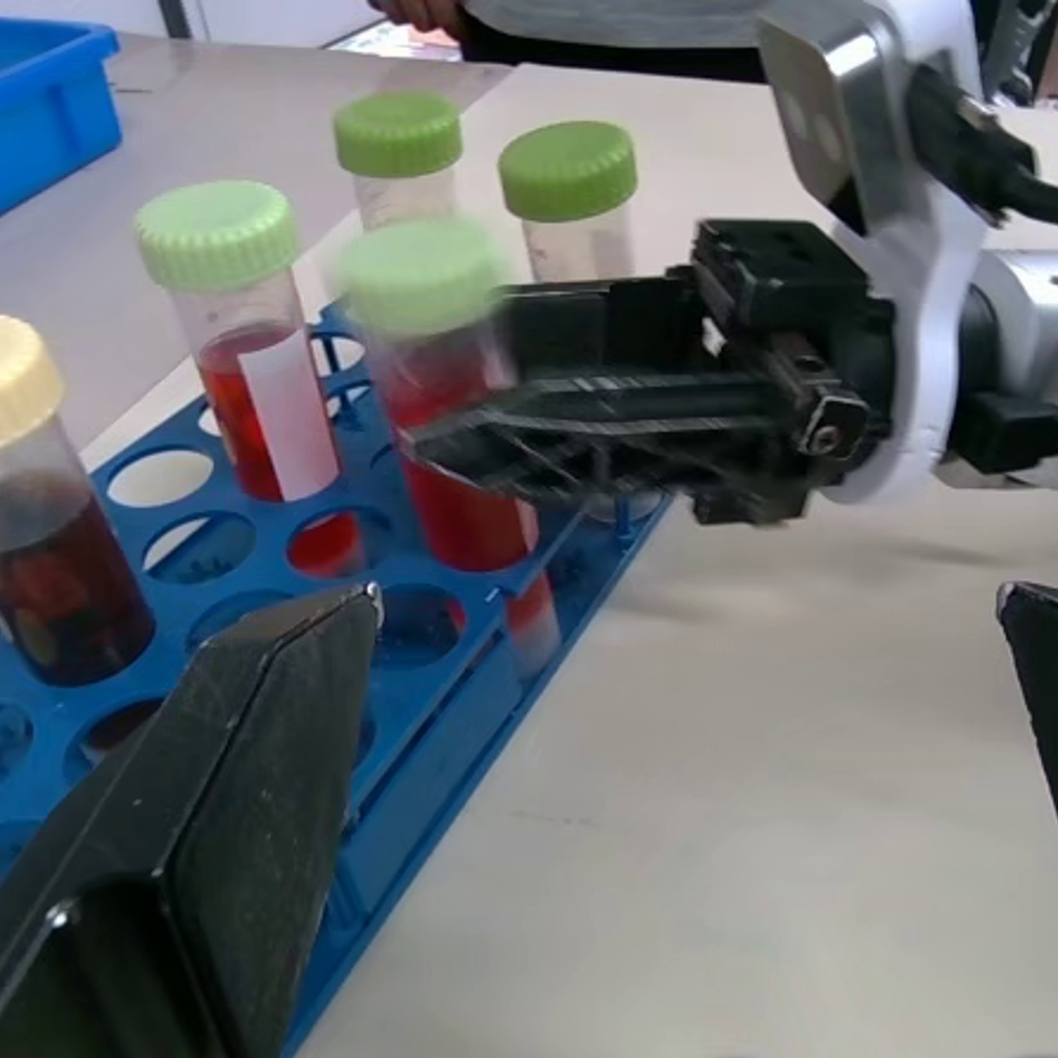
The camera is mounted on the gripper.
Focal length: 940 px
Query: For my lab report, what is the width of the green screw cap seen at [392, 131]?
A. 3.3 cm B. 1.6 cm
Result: A. 3.3 cm
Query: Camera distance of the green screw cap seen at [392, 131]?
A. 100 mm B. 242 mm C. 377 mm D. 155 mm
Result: B. 242 mm
